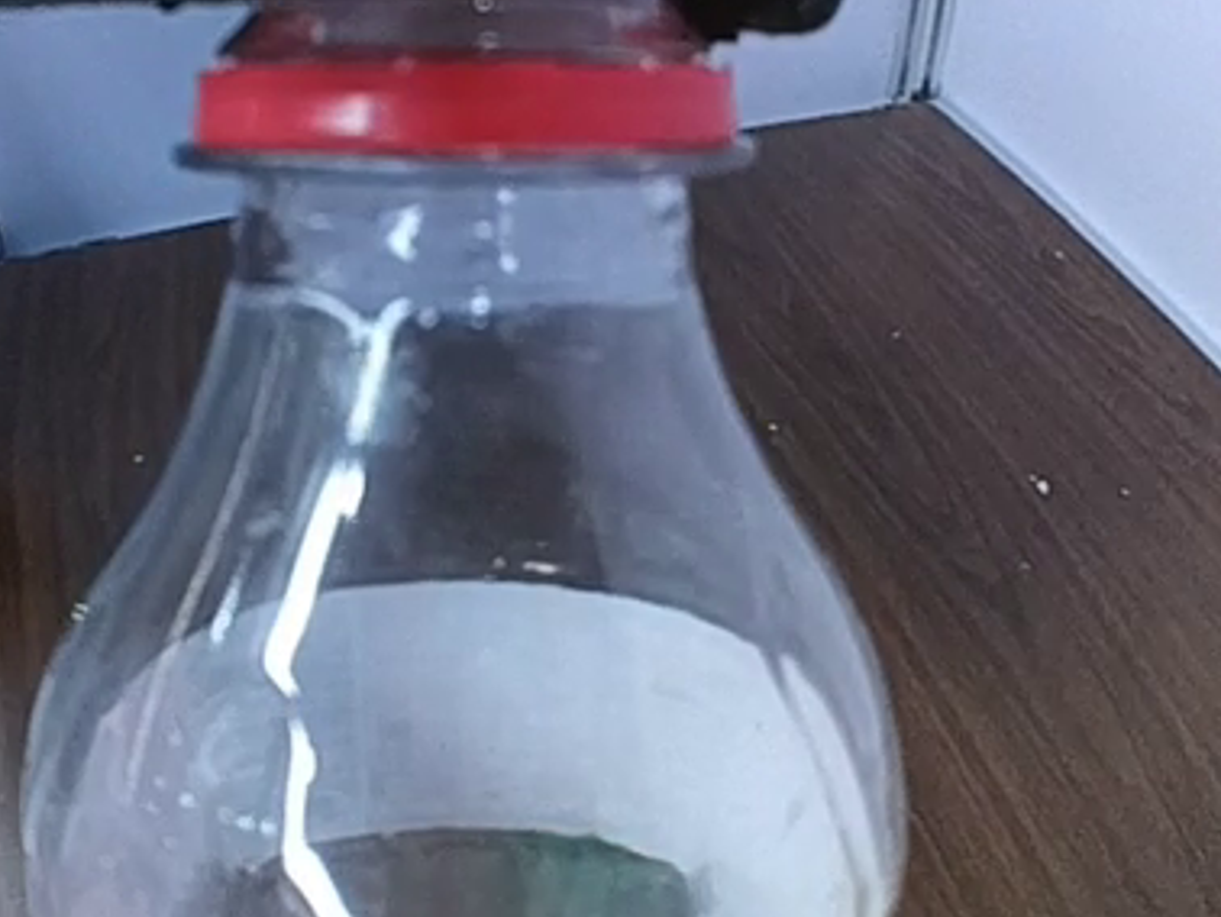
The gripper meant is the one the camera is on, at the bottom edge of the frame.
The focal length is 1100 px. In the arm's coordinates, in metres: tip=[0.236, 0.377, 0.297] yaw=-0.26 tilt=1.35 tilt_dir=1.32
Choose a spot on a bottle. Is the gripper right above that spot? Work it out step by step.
Bottle: at (466, 760)
Where the gripper would land: (466, 897)
Error right in the picture: about 0.002 m
Error up in the picture: about -0.011 m (measured parallel to the ground, though from here the point appears above the landing spot)
Picture right, in the arm's axes = (cos(yaw), sin(yaw)) = (cos(-0.26), sin(-0.26)) = (0.966, -0.257)
Picture up, in the arm's axes = (-sin(yaw), cos(yaw)) = (0.257, 0.966)
Move = error right * picture right + error up * picture up = 0.002 * (0.966, -0.257) + (-0.011) * (0.257, 0.966) = (-0.001, -0.011) m
Target = tip + move = (0.236, 0.377) + (-0.001, -0.011) = (0.235, 0.366) m
Distance to move = sqrt((-0.001)^2 + (-0.011)^2) = 0.011 m
Lined up (within 0.02 m)? 0.011 < 0.02, so yes
